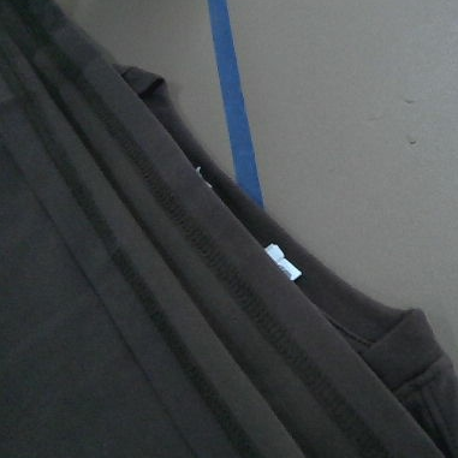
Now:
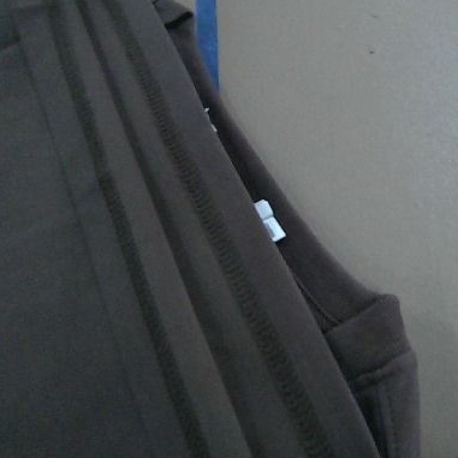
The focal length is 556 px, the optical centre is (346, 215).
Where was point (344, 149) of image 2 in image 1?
[400, 253]
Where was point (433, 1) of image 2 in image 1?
out of view
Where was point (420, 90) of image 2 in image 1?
out of view
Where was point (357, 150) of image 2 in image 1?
[413, 253]
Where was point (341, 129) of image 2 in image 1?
[394, 230]
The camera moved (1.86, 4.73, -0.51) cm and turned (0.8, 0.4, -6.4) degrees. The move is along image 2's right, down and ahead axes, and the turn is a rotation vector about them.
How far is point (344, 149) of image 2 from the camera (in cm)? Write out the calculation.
Same point in image 1: (400, 253)
Lens distortion: small
With the camera's turn undone = (400, 253) rotated by (-0.8, -0.4, 6.4) degrees = (391, 266)
Disparity in y = 266 - 149 = 117 px
Pixels from centre = 266 - 215 = 51 px
Depth = (focal length * move down - pixels from centre * move ahead) / disparity = (556 * 4.73 - 51 * (-0.51)) / 117 = (2629.88 - (-26.01)) / 117 = 2655.89 / 117 = 22.7 cm
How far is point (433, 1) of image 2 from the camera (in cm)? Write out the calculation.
Same point in image 1: out of view, so can't triangulate
Depth by eye ~ 25.7 cm
